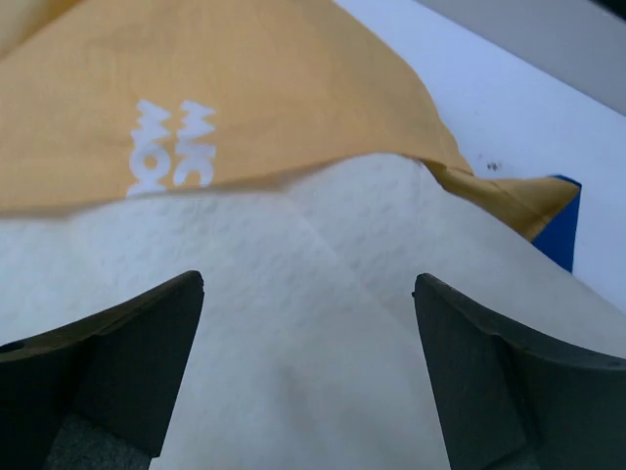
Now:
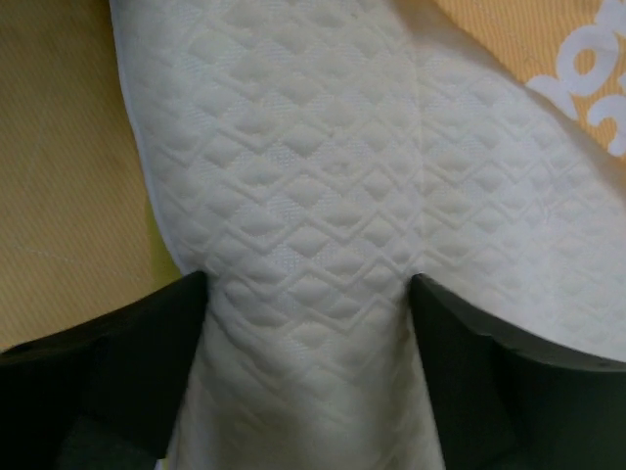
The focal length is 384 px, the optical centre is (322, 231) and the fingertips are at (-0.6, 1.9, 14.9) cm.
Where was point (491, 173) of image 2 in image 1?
[139, 249]
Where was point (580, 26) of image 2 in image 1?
[134, 153]
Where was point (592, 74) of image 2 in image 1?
[160, 164]
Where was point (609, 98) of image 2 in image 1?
[180, 164]
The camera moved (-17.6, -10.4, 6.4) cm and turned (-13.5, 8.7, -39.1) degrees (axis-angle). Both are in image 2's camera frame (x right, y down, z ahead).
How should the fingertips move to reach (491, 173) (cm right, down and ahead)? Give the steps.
Match in image 1: (139, 249)
Lens distortion: small
Without the rotation = (139, 249) rotated by (13.5, -8.7, 39.1) degrees = (120, 2)
Shift in x = 120 − 491 = -371 px
Pixels from centre = 120 − 322 = -202 px
Depth = (focal length × move right − pixels from centre × move ahead) ÷ shift = (384 × (-17.6) − (-202) × 6.4) ÷ (-371) = (-6758.4 − (-1292.8)) ÷ (-371) = -5465.6 ÷ (-371) = 14.7 cm
Right of the camera = (x − centre x) × depth ÷ focal length = (491 − 322) × 14.7 ÷ 384 = 6.5 cm
Down from the camera = (y − centre y) × depth ÷ focal length = (173 − 231) × 14.7 ÷ 384 = -2.2 cm
From the fingertips = (right, down, depth) − fingertips = (6.5, -2.2, 14.7) − (-0.6, 1.9, 14.9) = (7.1, -4.1, -0.2) cm
Between the fingers? no
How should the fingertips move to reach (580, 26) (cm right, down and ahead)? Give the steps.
Match in image 1: (134, 153)
Lens distortion: small
Without the rotation = (134, 153) rotated by (13.5, -8.7, 39.1) degrees = (179, -102)
Shift in x = 179 − 580 = -401 px
Pixels from centre = 179 − 322 = -143 px
Depth = (focal length × move right − pixels from centre × move ahead) ÷ shift = (384 × (-17.6) − (-143) × 6.4) ÷ (-401) = (-6758.4 − (-915.2)) ÷ (-401) = -5843.2 ÷ (-401) = 14.6 cm
Right of the camera ≈ 10.0 cm
Down from the camera ≈ -7.9 cm
From the fingertips = (right, down, depth) − fingertips = (10.0, -7.9, 14.6) − (-0.6, 1.9, 14.9) = (10.6, -9.8, -0.3) cm
Between the fingers? no
